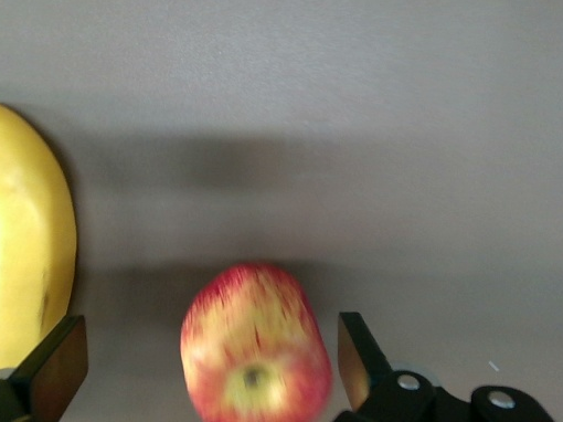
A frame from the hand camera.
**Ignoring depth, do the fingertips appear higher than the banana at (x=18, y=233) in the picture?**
No.

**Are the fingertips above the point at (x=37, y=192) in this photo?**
No.

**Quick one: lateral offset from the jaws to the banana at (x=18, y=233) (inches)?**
Approximately 3.8 in left.

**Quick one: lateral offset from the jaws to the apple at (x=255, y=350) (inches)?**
Approximately 0.6 in right.

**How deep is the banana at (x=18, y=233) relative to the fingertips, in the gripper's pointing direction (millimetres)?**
40 mm ahead.

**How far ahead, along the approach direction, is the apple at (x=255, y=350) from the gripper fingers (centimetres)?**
1.4 cm along the approach axis.

